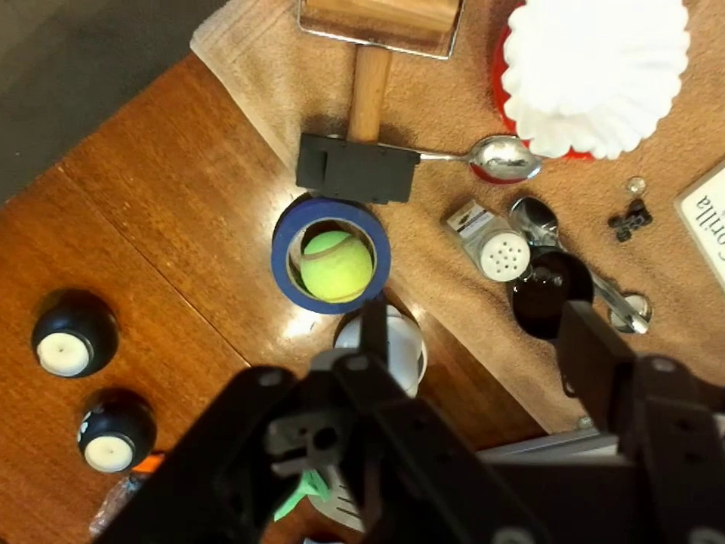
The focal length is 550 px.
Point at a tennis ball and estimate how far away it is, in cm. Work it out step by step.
Location: (334, 261)
Edge pixels: (300, 267), (372, 267)
Span in pixels = 372 - 300 = 72 px
Real span ~ 6.2 cm
Depth = focal length * real span / span in pixels = 550 * 6.2 / 72 = 47.4 cm
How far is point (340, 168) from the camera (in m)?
0.460
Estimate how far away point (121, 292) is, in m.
0.509
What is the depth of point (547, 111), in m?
0.443
